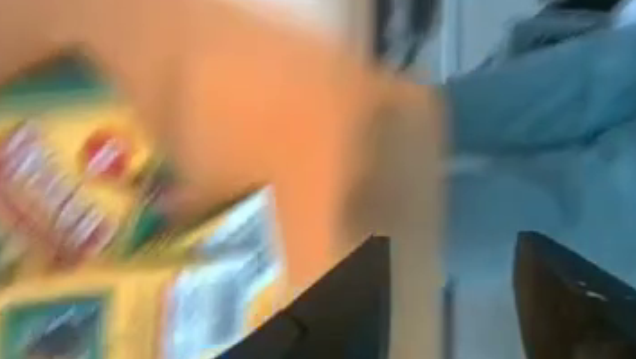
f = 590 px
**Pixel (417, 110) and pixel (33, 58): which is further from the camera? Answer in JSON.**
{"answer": "pixel (417, 110)"}

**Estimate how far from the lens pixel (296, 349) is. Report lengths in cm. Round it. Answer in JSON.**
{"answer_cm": 7}

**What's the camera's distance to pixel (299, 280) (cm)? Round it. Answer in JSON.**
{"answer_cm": 31}

